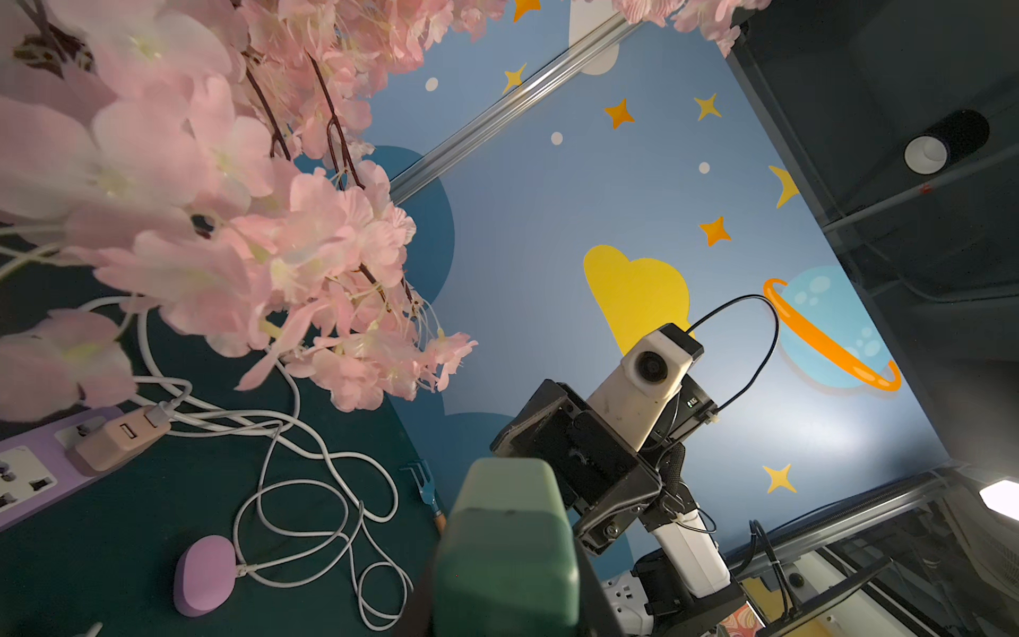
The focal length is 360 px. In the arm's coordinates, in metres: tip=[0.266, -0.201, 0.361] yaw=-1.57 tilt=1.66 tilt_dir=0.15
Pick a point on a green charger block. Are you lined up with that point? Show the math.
Green charger block: pixel (521, 562)
Going straight down, the gripper lands: below the picture
Error right in the picture ≈ -0.013 m
Error up in the picture ≈ -0.021 m, ignoring height (the point only appears above the landing spot because of the viewpoint)
Picture right, in the arm's axes = (cos(yaw), sin(yaw)) = (cos(-1.57), sin(-1.57)) = (0.001, -1.000)
Picture up, in the arm's axes = (-sin(yaw), cos(yaw)) = (1.000, 0.001)
Move = error right × picture right + error up × picture up = -0.013 × (0.001, -1.000) + (-0.021) × (1.000, 0.001) = (-0.021, 0.013) m
New position = tip + move = (0.266, -0.201) + (-0.021, 0.013) = (0.245, -0.188) m
Length of the move = √((-0.021)² + 0.013²) = 0.025 m
Lined up (within 0.02 m)? 0.025 ≥ 0.02, so no
